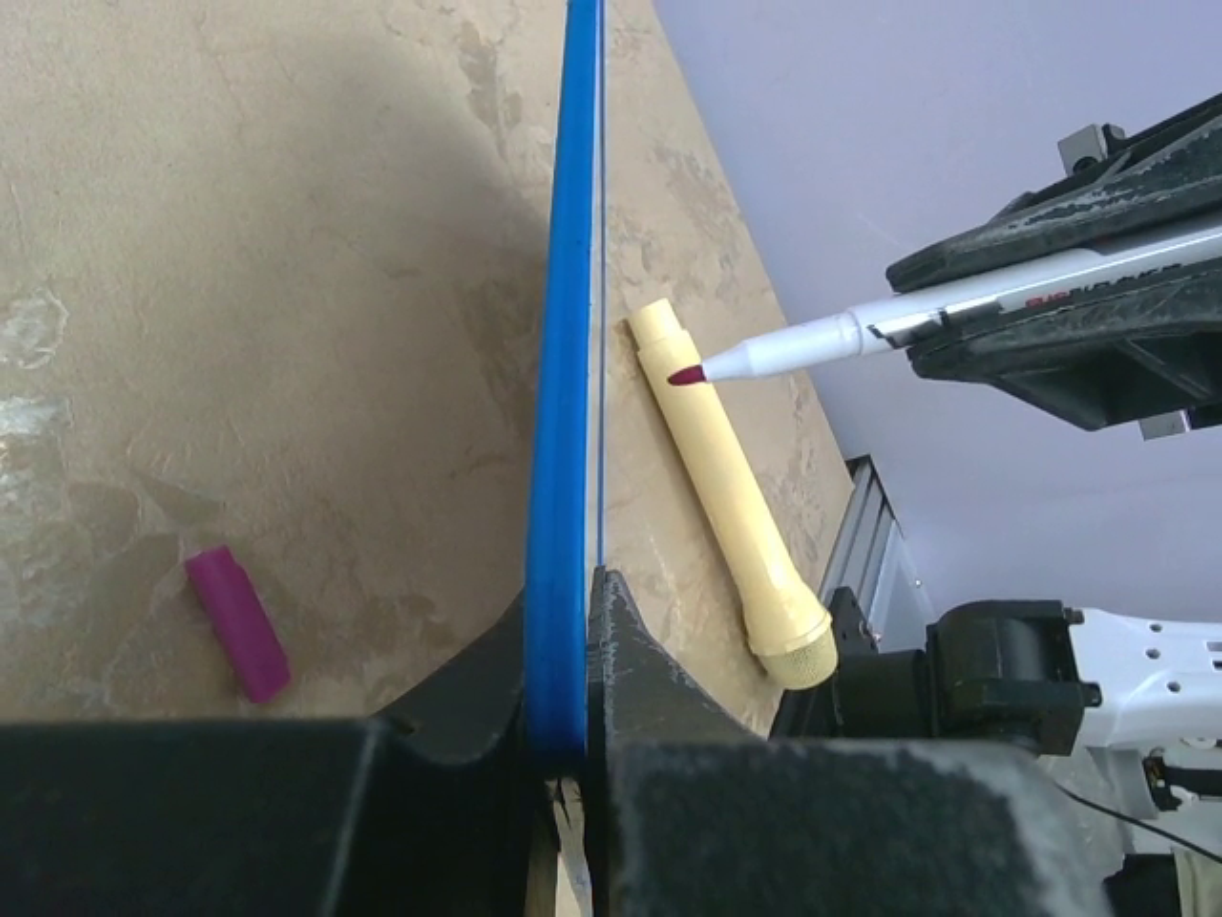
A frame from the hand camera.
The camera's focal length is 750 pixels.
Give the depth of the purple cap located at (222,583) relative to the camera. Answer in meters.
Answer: 0.193 m
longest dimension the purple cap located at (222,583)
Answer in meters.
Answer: 0.042 m
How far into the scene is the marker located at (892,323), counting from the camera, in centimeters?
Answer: 13.5 cm
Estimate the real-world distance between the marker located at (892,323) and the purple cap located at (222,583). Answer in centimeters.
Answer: 17.4 cm
